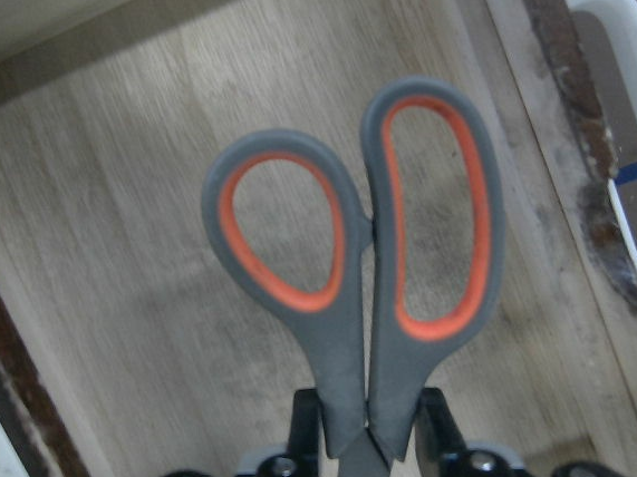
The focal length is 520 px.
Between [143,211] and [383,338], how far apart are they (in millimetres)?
134

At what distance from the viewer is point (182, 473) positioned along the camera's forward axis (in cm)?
10.8

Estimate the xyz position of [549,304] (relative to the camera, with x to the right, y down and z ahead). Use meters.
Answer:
(0.096, 0.028, 0.215)

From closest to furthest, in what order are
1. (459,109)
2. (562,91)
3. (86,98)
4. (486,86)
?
(459,109) → (562,91) → (486,86) → (86,98)

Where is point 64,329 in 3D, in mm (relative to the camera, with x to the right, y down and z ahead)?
(-116, 41, 238)

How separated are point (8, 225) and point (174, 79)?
0.101m

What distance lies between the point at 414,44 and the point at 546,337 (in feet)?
0.436

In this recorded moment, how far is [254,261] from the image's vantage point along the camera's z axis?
0.136 metres

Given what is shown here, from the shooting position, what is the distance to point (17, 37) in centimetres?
20.4

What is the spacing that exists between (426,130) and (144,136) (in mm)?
119

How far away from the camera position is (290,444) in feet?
0.415

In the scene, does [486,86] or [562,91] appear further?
[486,86]

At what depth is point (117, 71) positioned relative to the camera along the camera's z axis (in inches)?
8.63

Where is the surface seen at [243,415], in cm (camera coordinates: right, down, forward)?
(-3.4, 8.0, 23.7)

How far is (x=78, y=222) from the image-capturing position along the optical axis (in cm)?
23.1

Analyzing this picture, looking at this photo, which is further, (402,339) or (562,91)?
(562,91)

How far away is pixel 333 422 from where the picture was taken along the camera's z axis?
0.476 ft

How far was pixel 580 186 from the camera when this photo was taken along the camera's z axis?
0.186m

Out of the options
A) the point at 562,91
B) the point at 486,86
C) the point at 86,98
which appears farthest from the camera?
the point at 86,98

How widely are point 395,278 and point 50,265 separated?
0.171 m

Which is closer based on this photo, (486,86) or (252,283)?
(252,283)

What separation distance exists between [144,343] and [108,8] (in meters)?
0.144

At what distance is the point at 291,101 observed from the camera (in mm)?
213
